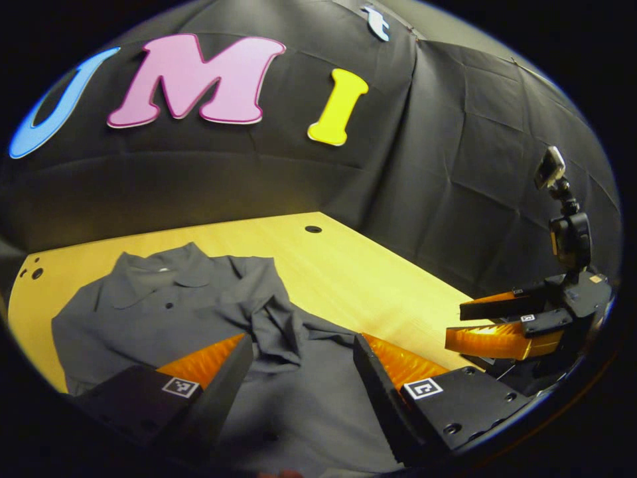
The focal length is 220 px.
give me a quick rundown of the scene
A dark collared garment is spread out in front of a gripper with orange fingers, and a second similar gripper is off to the right. Black fabric hangs behind the work area with big colourful letters on it.
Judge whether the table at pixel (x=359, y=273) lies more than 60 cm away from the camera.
No.
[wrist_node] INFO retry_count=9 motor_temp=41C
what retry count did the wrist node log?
9 retries
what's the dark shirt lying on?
The shirt is lying on a light wooden table.
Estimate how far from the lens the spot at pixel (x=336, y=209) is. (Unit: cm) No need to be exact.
79 cm.
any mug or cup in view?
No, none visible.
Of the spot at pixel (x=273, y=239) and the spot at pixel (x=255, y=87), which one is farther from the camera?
The spot at pixel (x=273, y=239).
